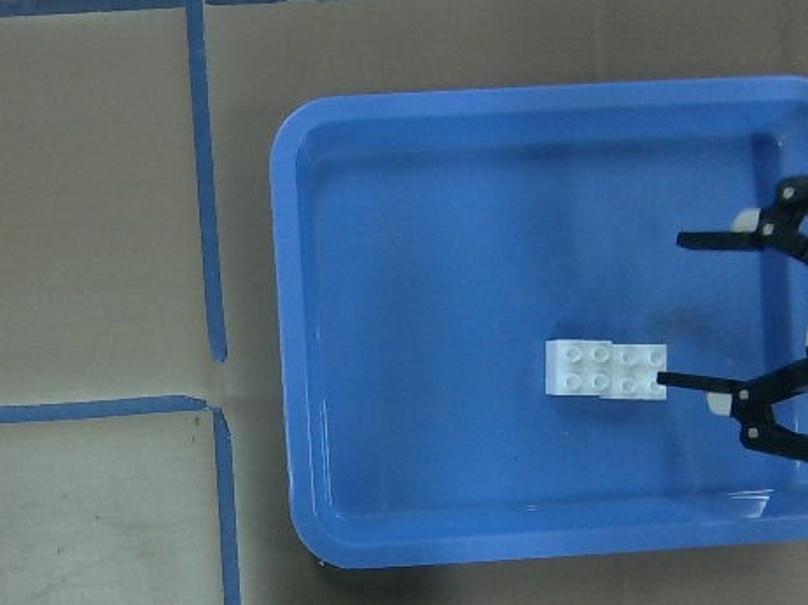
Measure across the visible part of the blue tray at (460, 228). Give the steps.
Physical span ≈ 26.5 cm
Edge pixels: (551, 88), (574, 553)
Span in pixels = sqrt((574 - 551)^2 + (553 - 88)^2) = 466 px
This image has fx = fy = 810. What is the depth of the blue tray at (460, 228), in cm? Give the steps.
Distance = focal length * physical span / span in pixels = 810 * 26.5 / 466 = 46.1 cm
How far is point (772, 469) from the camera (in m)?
0.49
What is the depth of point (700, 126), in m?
0.49
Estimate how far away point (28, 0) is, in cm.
48.7
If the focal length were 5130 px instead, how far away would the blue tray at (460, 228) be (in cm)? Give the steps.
Distance = focal length * physical span / span in pixels = 5130 * 26.5 / 466 = 291.7 cm
